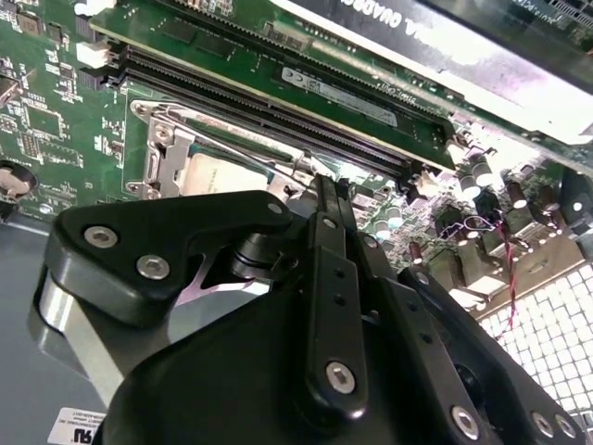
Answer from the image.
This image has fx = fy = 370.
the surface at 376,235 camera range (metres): 0.209
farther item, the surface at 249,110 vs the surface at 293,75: surface at 249,110
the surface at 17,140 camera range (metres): 0.188
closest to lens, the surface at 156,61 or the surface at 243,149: surface at 156,61
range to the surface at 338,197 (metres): 0.149
